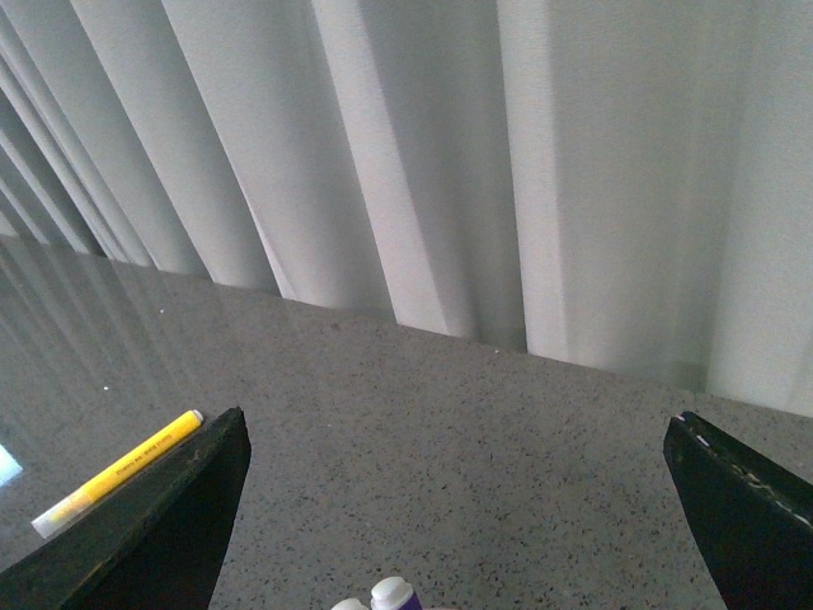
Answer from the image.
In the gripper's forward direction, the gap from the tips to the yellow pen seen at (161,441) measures 22 centimetres.
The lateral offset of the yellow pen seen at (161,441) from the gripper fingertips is 21 centimetres to the left.
